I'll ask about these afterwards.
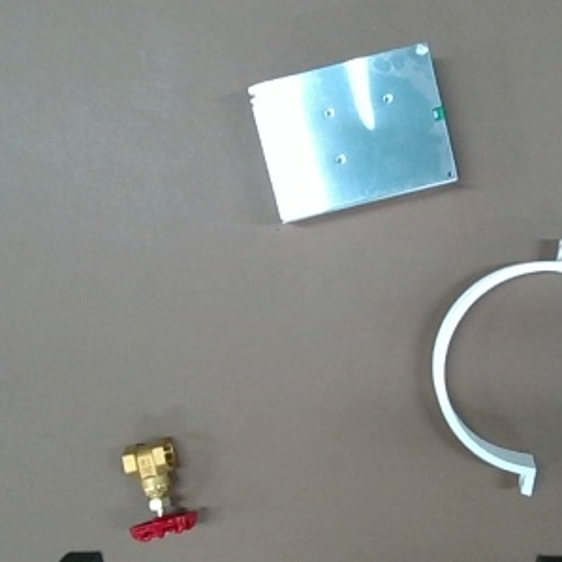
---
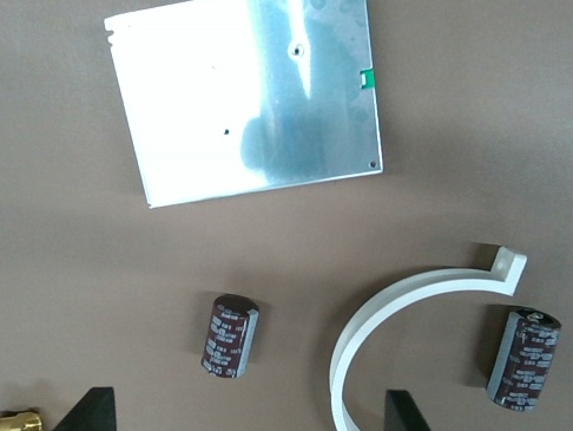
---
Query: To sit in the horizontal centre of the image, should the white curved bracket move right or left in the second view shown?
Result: left
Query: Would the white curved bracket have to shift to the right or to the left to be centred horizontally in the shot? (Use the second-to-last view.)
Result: left
